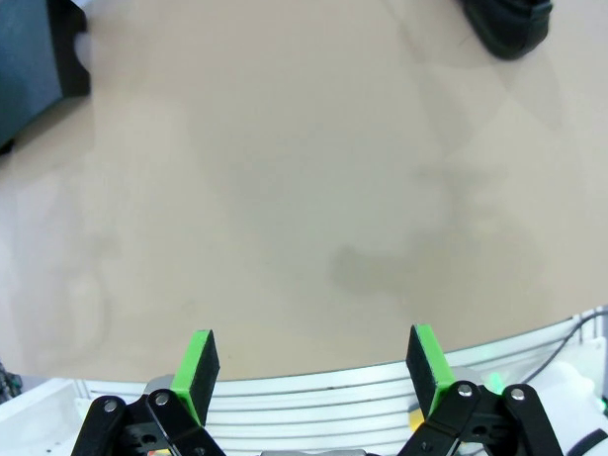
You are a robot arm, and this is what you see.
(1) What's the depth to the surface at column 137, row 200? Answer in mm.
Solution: 417 mm.
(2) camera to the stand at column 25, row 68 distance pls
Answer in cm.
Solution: 36.3 cm.
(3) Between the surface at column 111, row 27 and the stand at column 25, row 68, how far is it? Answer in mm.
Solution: 142 mm.
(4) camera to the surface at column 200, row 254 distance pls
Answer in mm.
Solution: 401 mm.
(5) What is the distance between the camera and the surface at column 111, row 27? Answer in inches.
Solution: 16.3 in.
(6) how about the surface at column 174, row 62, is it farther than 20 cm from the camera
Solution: Yes.
